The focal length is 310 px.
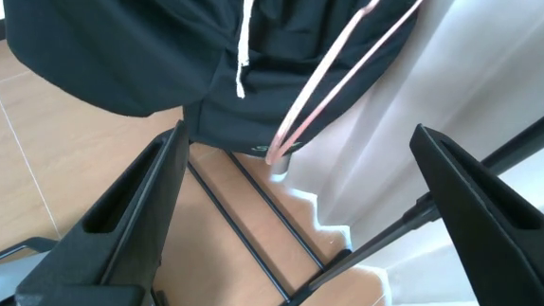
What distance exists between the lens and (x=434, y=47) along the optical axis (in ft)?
1.565

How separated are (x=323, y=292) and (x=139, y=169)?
1.080 metres

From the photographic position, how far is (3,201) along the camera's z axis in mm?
1069

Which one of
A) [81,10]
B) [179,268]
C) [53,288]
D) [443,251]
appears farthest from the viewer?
[179,268]

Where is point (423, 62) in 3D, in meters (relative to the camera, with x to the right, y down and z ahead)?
(0.255, -0.153, 0.506)

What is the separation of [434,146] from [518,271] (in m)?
0.059

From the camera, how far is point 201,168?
1.228 meters

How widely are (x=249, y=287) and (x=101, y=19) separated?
92.6 cm

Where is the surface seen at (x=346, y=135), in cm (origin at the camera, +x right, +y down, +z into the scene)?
(20.5, -4.7, 83.7)

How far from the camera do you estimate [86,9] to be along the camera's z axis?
0.354 meters

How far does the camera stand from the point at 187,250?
1.077m

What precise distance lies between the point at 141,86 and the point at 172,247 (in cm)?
78.4

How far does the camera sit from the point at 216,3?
14.33 inches

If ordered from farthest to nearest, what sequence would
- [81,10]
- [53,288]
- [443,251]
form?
1. [443,251]
2. [81,10]
3. [53,288]

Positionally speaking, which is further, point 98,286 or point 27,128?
point 27,128

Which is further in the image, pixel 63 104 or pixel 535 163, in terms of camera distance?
pixel 63 104

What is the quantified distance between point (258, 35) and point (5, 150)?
125.9 centimetres

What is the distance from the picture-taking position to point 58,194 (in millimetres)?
1102

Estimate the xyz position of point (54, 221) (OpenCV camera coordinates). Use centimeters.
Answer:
(-74.8, 23.5, 105.8)

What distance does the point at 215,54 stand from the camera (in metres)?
0.417

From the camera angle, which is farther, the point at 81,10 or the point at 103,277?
the point at 81,10

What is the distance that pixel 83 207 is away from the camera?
109.1cm

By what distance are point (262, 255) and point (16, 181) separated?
3.032ft
